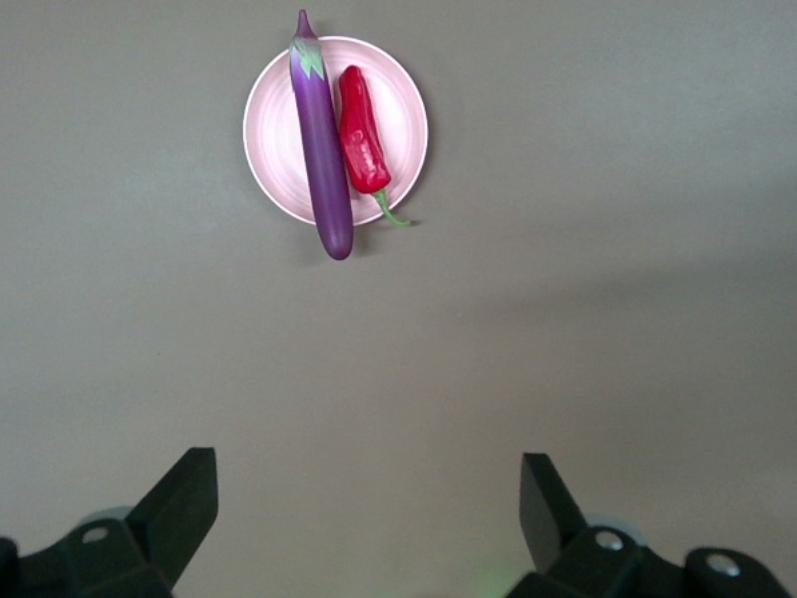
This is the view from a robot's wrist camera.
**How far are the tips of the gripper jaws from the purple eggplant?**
16.3 inches

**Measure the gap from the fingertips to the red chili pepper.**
16.9 inches

